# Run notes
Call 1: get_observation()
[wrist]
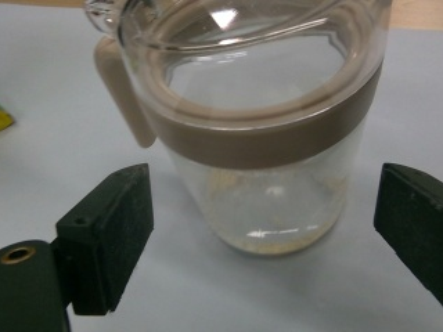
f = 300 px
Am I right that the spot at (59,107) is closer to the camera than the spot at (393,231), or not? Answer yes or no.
No
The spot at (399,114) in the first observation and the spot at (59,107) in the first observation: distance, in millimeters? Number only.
252
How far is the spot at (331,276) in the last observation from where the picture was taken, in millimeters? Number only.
134
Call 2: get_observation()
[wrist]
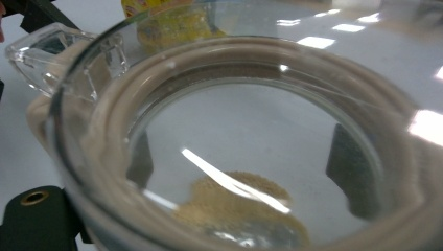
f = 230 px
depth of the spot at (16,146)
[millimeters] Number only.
186
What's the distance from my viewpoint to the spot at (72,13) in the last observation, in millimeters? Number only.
350
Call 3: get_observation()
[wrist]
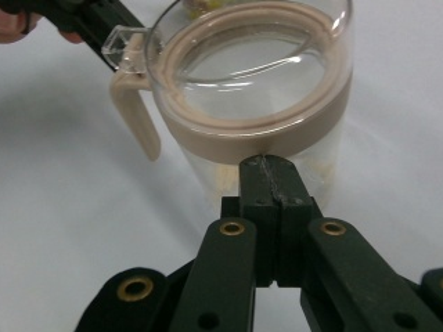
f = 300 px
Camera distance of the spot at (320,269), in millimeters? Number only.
62
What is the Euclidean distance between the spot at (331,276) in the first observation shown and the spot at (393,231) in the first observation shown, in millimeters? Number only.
58
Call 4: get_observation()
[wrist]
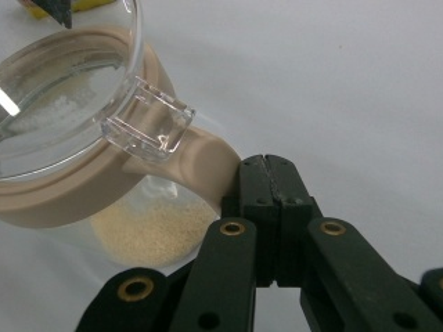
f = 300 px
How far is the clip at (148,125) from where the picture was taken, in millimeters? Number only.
76
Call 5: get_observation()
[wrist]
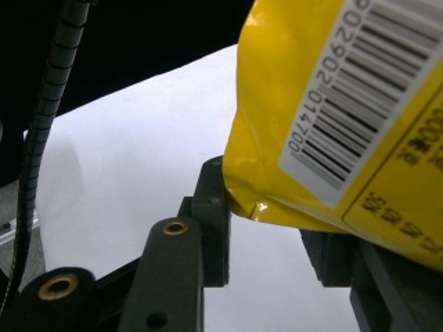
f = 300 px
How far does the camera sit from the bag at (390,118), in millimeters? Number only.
47
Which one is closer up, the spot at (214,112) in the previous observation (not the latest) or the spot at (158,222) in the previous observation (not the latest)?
spot at (158,222) in the previous observation (not the latest)
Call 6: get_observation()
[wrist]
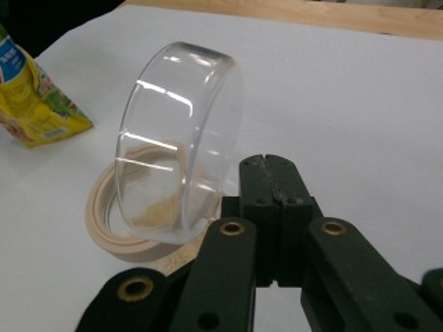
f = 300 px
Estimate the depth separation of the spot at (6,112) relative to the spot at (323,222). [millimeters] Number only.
284
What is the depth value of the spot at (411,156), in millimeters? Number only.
242
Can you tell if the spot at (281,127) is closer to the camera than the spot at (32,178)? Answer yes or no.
Yes
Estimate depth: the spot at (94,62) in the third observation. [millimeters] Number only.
313
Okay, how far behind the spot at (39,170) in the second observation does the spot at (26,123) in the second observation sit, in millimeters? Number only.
31
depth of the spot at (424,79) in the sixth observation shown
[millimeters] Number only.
282
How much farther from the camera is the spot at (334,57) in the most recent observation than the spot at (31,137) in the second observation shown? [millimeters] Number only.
150
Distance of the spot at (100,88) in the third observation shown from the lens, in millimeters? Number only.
287
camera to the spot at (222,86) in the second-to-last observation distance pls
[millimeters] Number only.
383
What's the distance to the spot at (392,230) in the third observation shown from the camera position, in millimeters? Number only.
157
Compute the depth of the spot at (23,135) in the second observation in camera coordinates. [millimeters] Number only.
193
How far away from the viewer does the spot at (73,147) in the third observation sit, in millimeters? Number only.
251
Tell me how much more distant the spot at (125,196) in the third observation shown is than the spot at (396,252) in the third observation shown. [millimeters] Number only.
62
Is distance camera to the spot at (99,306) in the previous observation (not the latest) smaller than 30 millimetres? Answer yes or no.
No
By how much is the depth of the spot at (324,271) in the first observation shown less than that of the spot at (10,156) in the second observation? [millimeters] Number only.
45
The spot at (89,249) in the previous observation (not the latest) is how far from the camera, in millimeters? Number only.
255
